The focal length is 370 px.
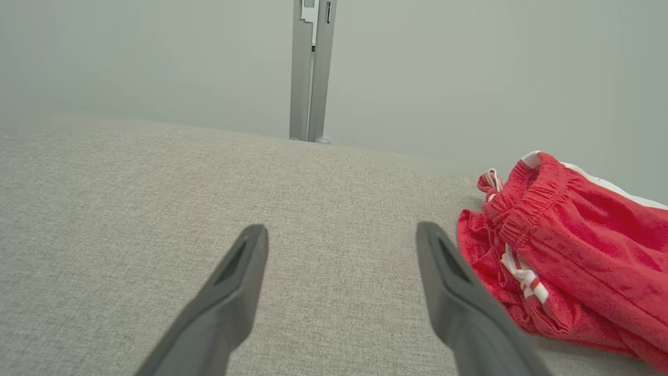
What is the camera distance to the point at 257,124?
78.7 centimetres

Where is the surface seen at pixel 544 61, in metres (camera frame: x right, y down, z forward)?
(0.388, -0.233, 0.698)

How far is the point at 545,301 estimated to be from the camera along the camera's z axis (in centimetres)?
21.2

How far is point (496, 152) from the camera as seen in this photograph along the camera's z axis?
790 mm

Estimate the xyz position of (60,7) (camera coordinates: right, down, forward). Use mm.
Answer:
(-524, -345, 695)

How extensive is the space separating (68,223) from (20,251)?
36mm

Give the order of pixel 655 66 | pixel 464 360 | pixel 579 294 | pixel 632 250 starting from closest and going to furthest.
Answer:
pixel 464 360 → pixel 579 294 → pixel 632 250 → pixel 655 66

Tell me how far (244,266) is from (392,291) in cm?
18.6

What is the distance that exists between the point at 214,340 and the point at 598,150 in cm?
90.8

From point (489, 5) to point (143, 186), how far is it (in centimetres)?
63.8

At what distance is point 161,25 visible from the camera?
0.703 m

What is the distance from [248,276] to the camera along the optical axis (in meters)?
0.086

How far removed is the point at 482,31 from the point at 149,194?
2.068ft

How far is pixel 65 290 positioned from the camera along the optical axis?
0.220 m

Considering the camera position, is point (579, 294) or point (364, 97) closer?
point (579, 294)

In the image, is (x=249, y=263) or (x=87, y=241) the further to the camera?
(x=87, y=241)

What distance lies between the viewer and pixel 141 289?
0.747 feet

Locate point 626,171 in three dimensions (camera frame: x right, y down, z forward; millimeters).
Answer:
(617, -36, 787)

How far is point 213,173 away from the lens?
1.173 feet

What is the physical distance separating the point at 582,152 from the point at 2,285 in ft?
3.017

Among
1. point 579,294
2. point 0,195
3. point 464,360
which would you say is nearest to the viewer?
point 464,360

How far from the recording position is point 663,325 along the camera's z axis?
0.630 feet

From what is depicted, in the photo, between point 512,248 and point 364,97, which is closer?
point 512,248
